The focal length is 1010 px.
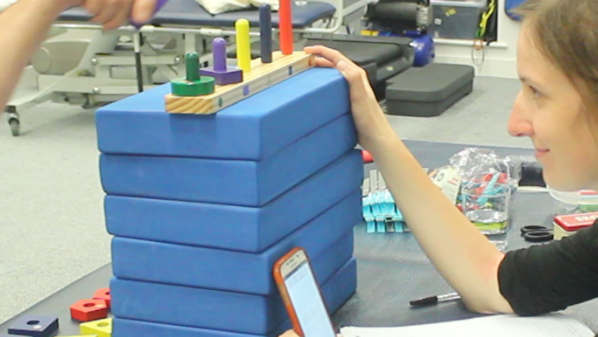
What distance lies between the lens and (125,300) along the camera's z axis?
125 cm

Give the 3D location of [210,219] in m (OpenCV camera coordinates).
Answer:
(-0.10, 0.06, 1.17)

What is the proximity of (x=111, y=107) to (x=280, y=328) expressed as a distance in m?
0.33

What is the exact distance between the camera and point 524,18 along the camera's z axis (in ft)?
3.64

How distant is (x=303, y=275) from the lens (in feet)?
4.07

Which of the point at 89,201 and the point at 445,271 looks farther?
the point at 89,201

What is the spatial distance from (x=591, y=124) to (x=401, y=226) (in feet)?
2.21

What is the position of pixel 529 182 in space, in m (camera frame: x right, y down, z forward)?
(0.45, 0.03, 1.96)

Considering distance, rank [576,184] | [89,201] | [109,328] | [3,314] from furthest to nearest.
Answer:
[89,201], [3,314], [109,328], [576,184]

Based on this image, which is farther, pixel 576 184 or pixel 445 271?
pixel 445 271

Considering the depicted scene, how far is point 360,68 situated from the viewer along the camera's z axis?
4.72 ft

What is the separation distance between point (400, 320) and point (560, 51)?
47 cm

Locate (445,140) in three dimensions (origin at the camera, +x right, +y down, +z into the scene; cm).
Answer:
(61, -12, 424)

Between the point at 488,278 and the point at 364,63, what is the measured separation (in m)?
3.28

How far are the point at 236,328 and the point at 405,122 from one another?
349 centimetres

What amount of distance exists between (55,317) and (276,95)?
44 centimetres

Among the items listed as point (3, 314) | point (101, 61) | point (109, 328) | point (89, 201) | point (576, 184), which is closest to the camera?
point (576, 184)

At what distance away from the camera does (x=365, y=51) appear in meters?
4.86

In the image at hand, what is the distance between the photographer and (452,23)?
19.0 ft

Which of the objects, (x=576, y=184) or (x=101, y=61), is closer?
(x=576, y=184)

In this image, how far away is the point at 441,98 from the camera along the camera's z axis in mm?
4723

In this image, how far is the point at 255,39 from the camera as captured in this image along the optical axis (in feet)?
13.8

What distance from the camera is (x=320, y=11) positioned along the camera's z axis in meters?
4.41
